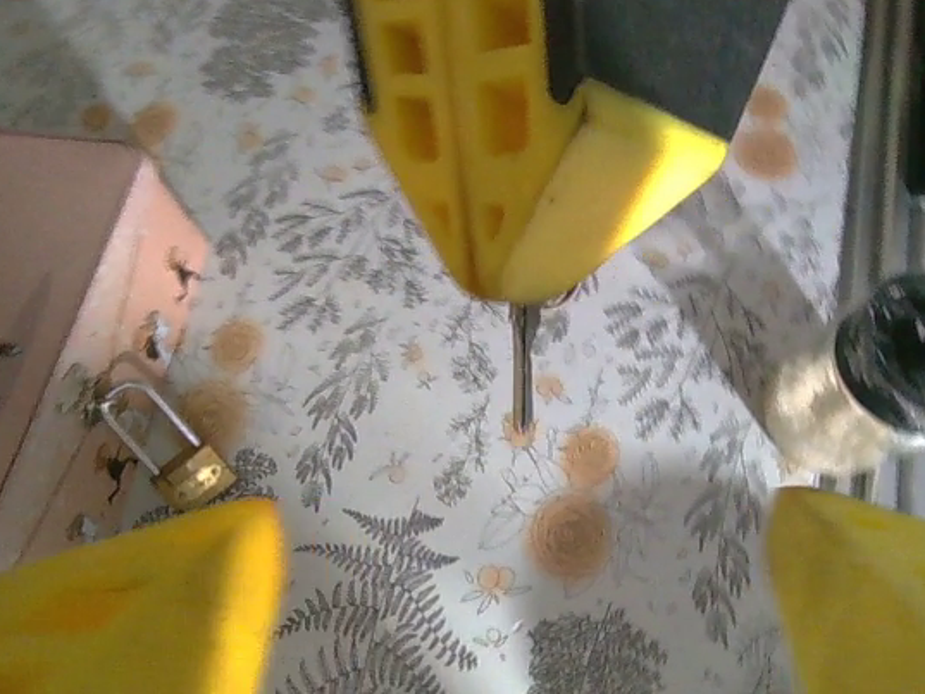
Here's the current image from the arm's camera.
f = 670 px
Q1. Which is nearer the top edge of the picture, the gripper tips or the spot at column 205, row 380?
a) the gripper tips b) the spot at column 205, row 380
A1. b

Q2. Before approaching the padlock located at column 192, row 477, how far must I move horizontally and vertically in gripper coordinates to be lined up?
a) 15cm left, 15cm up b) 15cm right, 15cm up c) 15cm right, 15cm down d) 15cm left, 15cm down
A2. d

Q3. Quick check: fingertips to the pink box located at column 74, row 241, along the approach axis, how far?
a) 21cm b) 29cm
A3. a

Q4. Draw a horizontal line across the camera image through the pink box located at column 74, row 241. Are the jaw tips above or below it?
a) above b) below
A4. b

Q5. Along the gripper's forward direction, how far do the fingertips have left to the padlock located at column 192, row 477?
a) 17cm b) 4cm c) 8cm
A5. a

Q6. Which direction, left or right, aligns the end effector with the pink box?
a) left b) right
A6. a

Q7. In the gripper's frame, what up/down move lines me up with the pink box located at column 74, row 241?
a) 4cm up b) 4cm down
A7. b

